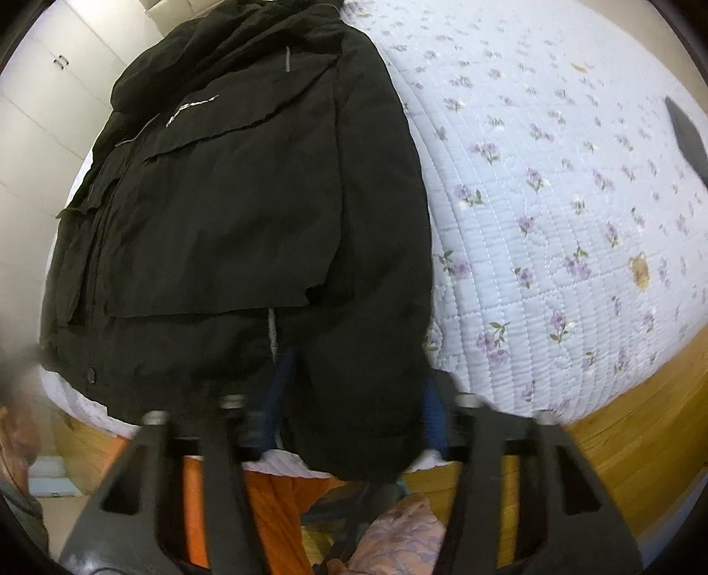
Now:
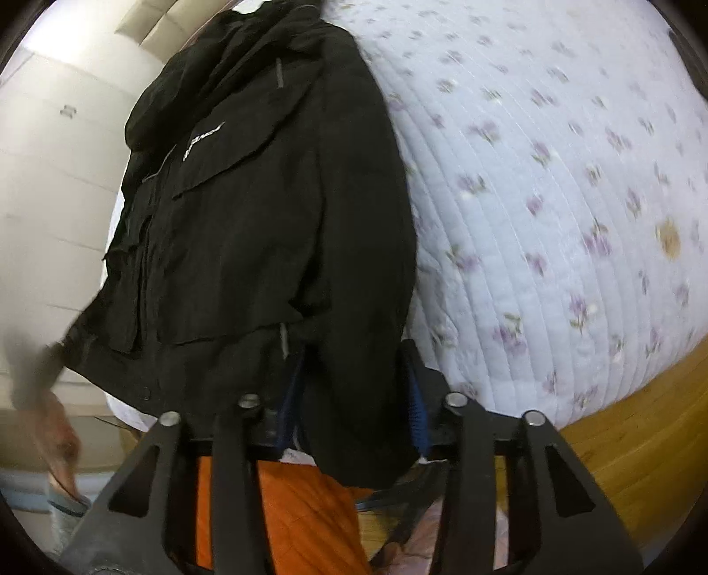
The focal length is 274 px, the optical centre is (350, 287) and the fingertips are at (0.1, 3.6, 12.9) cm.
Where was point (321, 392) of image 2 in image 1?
[301, 390]
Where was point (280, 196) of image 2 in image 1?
[272, 178]
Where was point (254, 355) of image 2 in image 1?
[221, 341]
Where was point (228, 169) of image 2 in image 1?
[213, 138]
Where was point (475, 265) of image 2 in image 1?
[466, 271]
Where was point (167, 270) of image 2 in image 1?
[125, 236]
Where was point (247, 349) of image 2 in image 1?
[213, 332]
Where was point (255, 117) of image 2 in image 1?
[254, 95]
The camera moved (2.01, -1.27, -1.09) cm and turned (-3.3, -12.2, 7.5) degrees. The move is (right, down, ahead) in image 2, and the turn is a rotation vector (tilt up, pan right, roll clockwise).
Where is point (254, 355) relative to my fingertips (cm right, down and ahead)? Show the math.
Same point in image 1: (221, 341)
Lens distortion: too large to triangulate
Estimated depth ≈ 15.1 cm
Right of the camera ≈ -5.7 cm
Down from the camera ≈ 4.1 cm
From the fingertips = (right, down, depth) - fingertips = (-5.7, 4.1, 15.1) - (0.1, 3.6, 12.9) = (-5.8, 0.5, 2.2) cm
Would the fingertips close on that exact spot? no
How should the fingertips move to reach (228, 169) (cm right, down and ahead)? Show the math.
Same point in image 1: (213, 138)
Lens distortion: too large to triangulate
Estimated depth ≈ 19.1 cm
Right of the camera ≈ -9.8 cm
Down from the camera ≈ -9.5 cm
From the fingertips = (right, down, depth) - fingertips = (-9.8, -9.5, 19.1) - (0.1, 3.6, 12.9) = (-9.9, -13.1, 6.2) cm
Would the fingertips close on that exact spot? no
